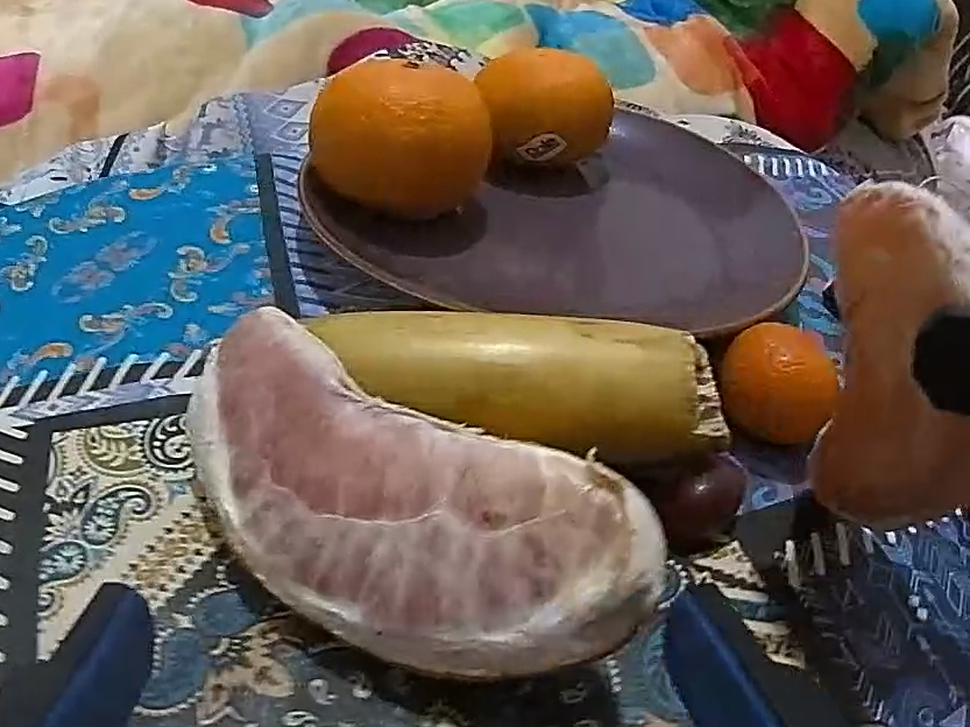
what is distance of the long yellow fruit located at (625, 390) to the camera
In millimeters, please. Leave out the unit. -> 161
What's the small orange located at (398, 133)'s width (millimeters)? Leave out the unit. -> 64
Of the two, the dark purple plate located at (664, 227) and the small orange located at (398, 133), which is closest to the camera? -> small orange
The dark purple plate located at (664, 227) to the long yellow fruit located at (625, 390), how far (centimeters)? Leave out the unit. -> 14.0
